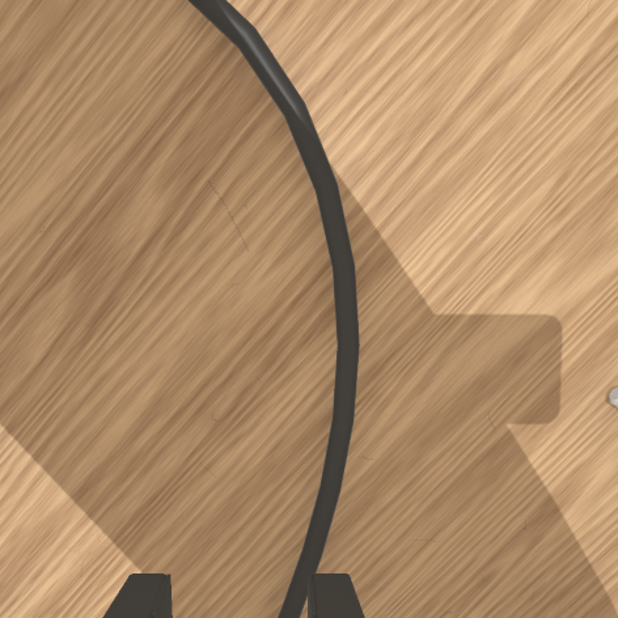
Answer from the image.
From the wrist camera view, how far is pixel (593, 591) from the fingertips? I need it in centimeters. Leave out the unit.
12
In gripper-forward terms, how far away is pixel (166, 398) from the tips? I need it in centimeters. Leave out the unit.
3
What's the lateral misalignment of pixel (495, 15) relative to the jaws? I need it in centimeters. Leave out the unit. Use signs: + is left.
-7
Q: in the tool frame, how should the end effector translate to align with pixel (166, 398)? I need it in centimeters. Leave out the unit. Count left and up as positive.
2, 5
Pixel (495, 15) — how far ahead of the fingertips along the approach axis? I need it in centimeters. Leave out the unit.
3
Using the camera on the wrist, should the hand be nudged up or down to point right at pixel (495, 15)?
up
